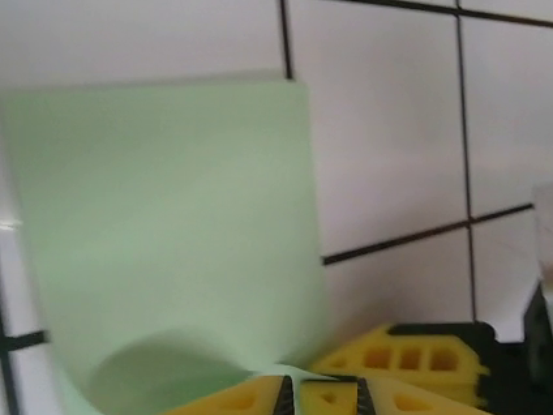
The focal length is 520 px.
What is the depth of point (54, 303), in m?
0.14
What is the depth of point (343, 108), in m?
0.20
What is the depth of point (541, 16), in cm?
28.6
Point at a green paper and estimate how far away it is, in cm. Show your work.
Position in the image: (168, 229)
Endpoints: (28, 262), (317, 235)
Apparent size = √((317 - 28)² + (262 - 235)²) = 290 px
Real size ≈ 9.6 cm
Distance = focal length · real size / apparent size = 520 · 9.6 / 290 = 17.2 cm
